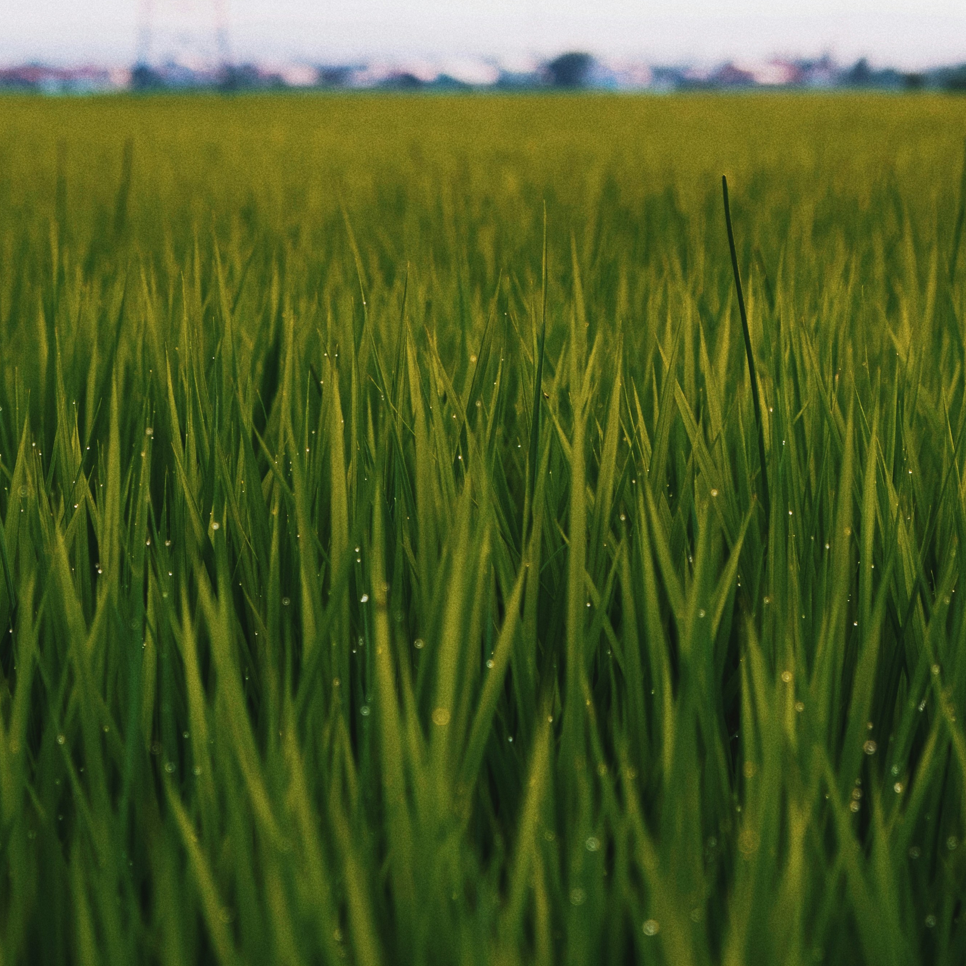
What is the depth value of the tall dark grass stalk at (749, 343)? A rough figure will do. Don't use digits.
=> One hundred sixteen centimetres.
